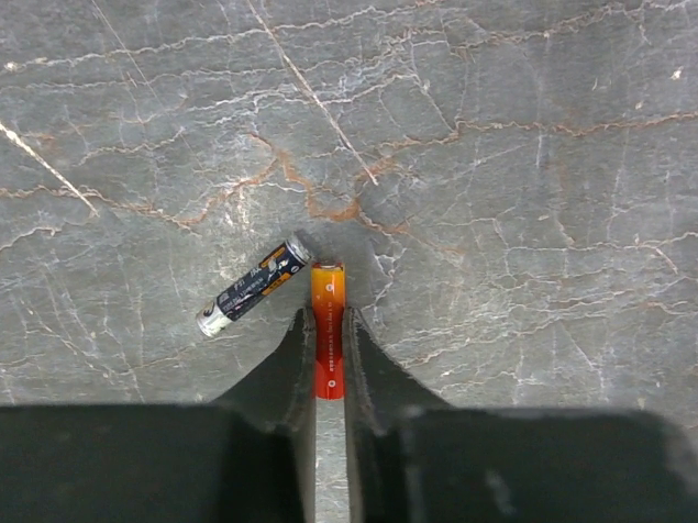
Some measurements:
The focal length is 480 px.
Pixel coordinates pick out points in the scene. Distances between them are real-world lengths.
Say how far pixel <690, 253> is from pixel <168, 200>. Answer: 6.4 in
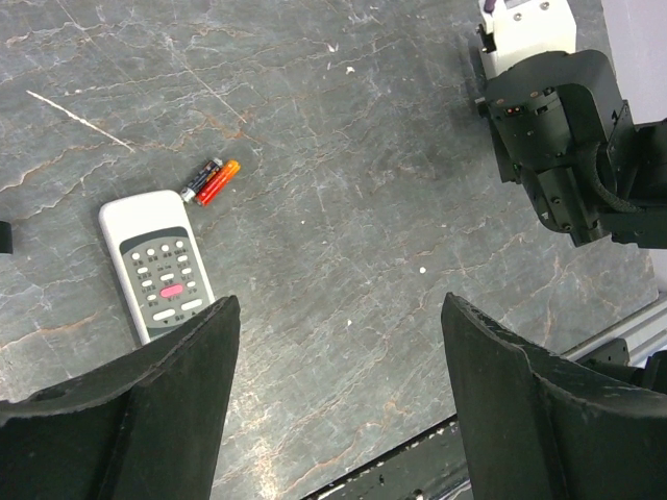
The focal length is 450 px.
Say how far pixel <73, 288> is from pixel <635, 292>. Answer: 27.9 in
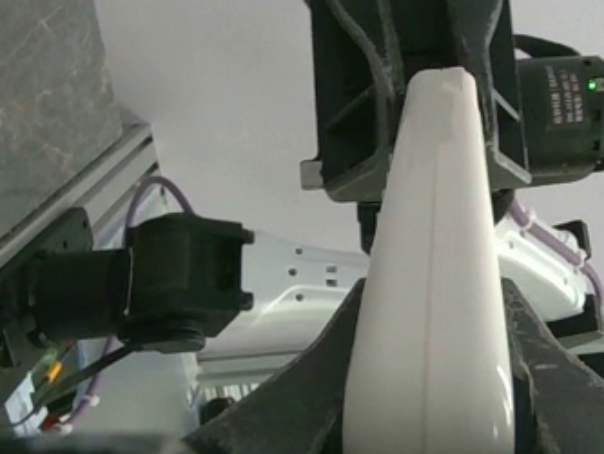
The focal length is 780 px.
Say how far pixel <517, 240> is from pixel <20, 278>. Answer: 13.2 in
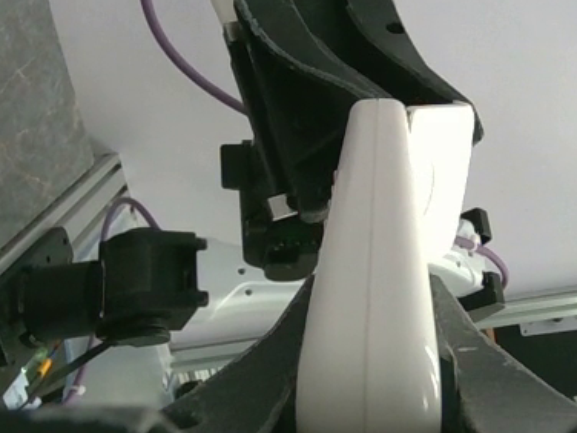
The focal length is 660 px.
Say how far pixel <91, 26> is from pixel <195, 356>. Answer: 17.3 in
